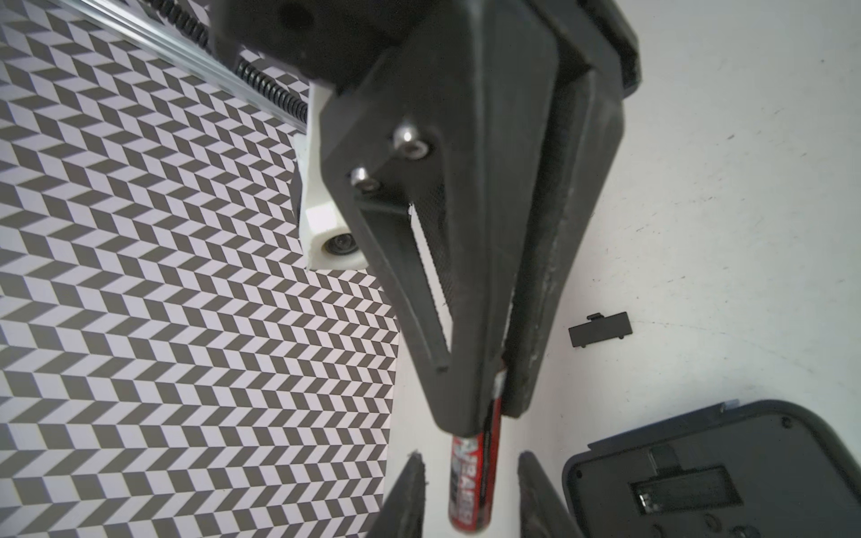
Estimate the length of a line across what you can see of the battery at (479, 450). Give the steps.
Real span ≈ 1.3 cm
Edges: (452, 447), (497, 452)
Span in the image = sqrt((497 - 452)^2 + (452 - 447)^2) = 45 px
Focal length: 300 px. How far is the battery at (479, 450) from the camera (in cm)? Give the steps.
Depth = focal length * real span / span in the image = 300 * 1.3 / 45 = 8.7 cm
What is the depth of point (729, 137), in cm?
20.7
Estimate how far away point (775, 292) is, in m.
0.174
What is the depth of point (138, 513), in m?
0.374
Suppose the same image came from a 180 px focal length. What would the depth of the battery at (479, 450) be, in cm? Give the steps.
Depth = focal length * real span / span in the image = 180 * 1.3 / 45 = 5.2 cm
